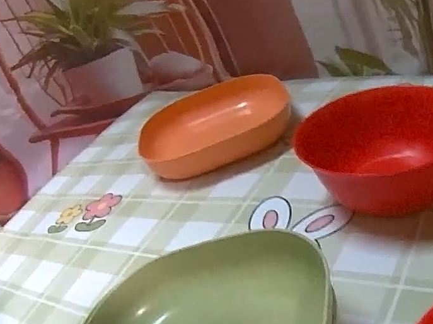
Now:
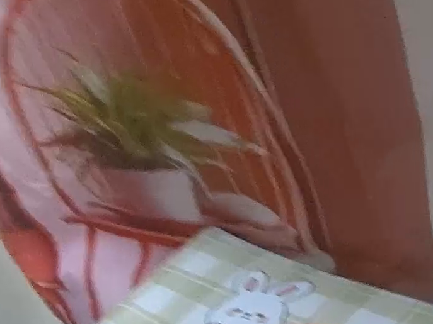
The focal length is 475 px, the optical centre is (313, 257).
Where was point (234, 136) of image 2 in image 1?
[162, 3]
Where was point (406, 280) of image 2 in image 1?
[295, 76]
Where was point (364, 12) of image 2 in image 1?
out of view
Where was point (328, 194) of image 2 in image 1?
[229, 25]
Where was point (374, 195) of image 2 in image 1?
[258, 14]
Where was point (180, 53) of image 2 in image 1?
out of view
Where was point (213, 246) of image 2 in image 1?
[155, 97]
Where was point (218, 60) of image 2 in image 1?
out of view
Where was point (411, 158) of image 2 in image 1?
out of view
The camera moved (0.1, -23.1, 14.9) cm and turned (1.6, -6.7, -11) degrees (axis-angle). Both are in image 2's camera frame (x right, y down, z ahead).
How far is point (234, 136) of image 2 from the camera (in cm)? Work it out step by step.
In image 1: (162, 3)
Lens distortion: too large to triangulate
Depth by eye ≈ 39.9 cm
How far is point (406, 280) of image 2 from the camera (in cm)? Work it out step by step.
In image 1: (295, 76)
Lens distortion: too large to triangulate
Depth by eye ≈ 42.9 cm
